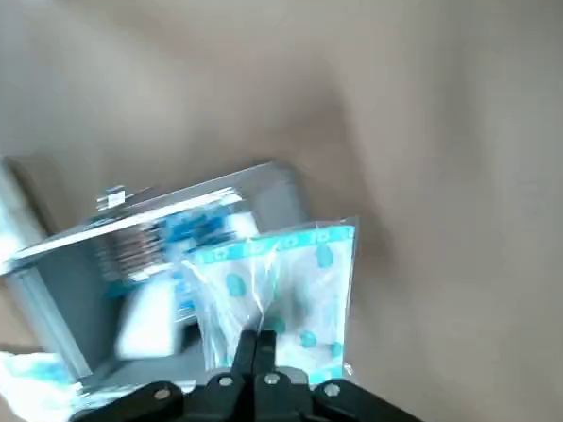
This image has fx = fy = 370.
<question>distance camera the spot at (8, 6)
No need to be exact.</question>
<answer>The camera is 367 mm from the spot at (8, 6).</answer>
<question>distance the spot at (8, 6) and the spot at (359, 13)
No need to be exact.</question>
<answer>My estimate is 345 mm.</answer>
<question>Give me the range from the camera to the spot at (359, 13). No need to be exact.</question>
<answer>289 mm, roughly.</answer>
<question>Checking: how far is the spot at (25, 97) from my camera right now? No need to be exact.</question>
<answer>It's 396 mm away.</answer>
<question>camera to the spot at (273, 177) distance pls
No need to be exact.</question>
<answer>Depth: 340 mm.</answer>
